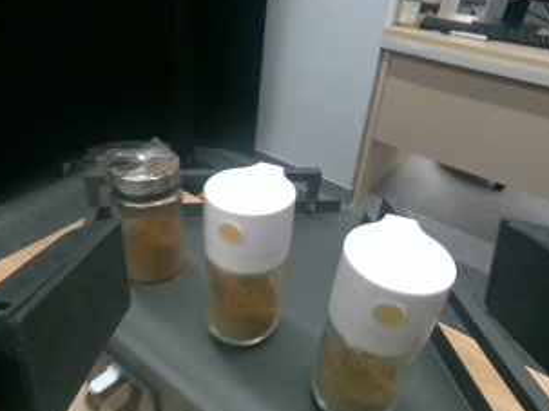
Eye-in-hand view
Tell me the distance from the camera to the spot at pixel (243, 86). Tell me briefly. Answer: Around 1.72m.
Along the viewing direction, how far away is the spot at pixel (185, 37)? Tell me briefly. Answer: Estimated at 1.50m.
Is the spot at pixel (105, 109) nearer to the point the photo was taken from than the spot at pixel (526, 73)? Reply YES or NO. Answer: NO.
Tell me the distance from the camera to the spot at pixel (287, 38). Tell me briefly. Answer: 1.66m, roughly.
